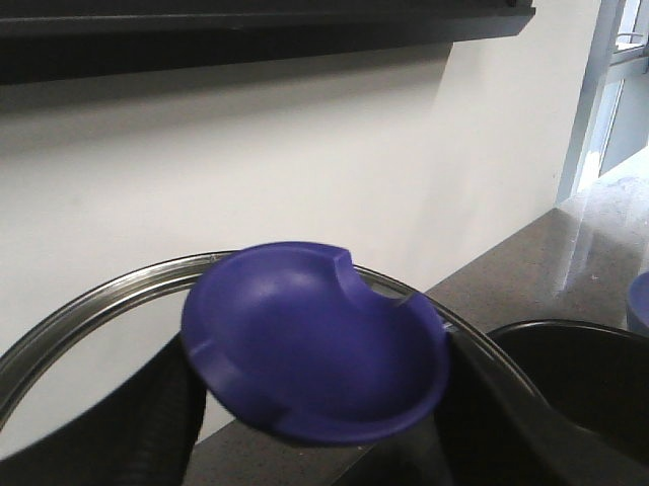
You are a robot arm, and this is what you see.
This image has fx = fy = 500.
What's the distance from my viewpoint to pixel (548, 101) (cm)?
68.4
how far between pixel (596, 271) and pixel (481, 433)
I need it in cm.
65.8
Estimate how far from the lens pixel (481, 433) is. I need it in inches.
3.6
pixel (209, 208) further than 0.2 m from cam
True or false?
True
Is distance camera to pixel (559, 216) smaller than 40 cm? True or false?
False
